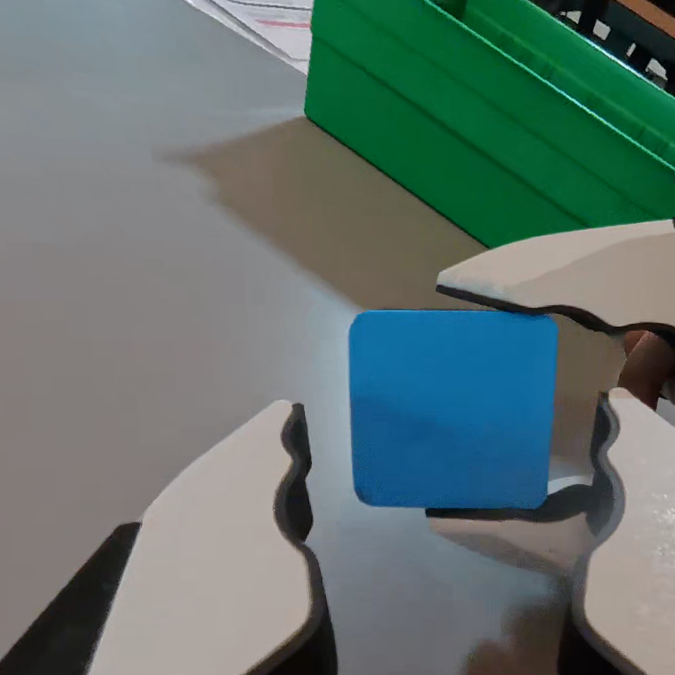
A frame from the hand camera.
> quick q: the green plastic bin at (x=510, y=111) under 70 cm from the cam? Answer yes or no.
Yes.
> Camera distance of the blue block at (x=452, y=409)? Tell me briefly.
13.5 cm, roughly.
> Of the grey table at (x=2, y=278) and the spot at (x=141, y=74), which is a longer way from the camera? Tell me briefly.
Looks like the spot at (x=141, y=74).
